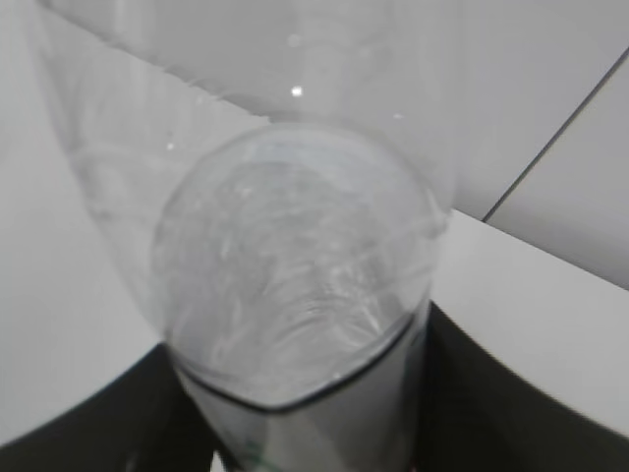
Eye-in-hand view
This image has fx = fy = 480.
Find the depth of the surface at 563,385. 29.7cm, roughly.
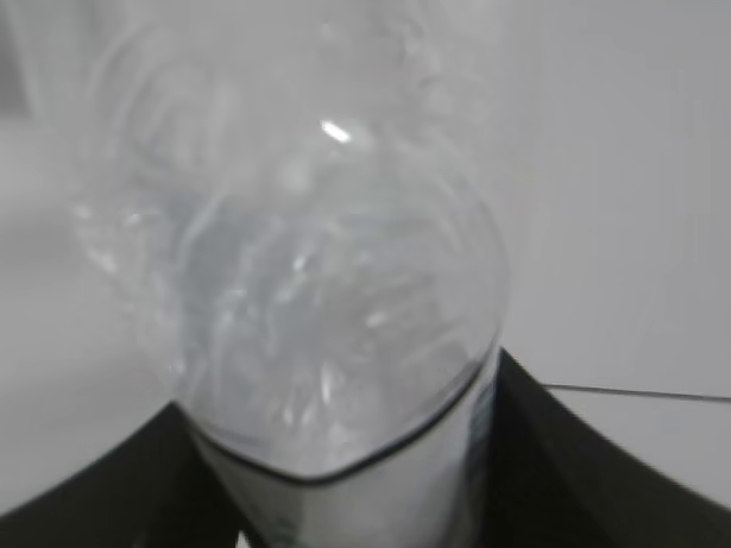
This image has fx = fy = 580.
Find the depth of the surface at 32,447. 21.4cm, roughly.
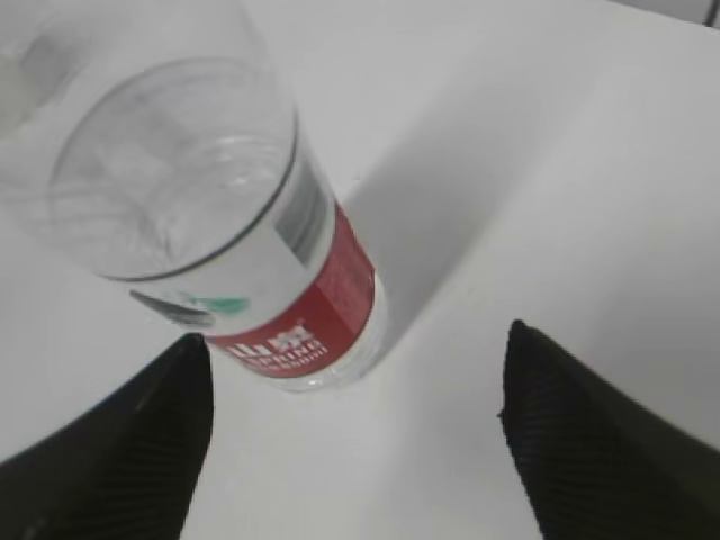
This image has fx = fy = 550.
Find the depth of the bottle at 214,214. 12.0cm, roughly.
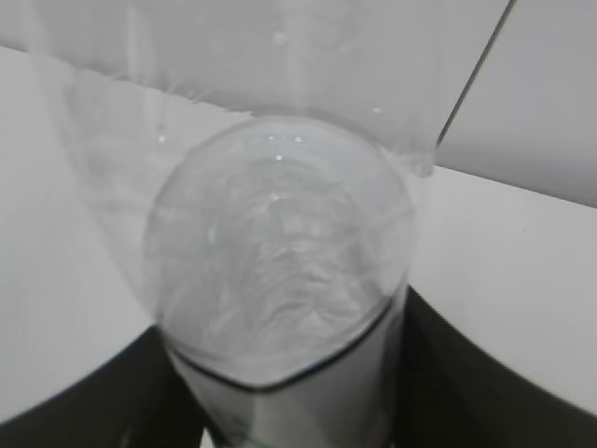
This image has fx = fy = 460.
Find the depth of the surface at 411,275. 28.5cm, roughly.
